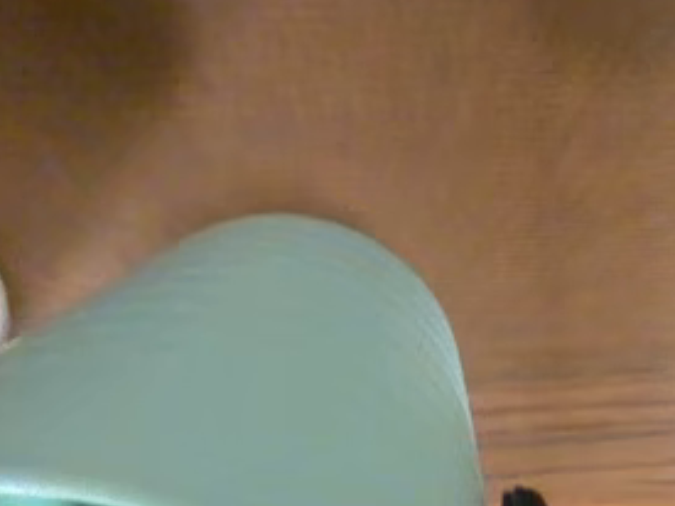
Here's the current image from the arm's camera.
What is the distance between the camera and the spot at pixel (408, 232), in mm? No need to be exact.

228 millimetres

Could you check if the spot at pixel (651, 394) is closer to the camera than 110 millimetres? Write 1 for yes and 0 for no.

0

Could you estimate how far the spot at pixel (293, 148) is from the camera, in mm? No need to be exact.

230 millimetres

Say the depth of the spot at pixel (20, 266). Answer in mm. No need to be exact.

261 millimetres

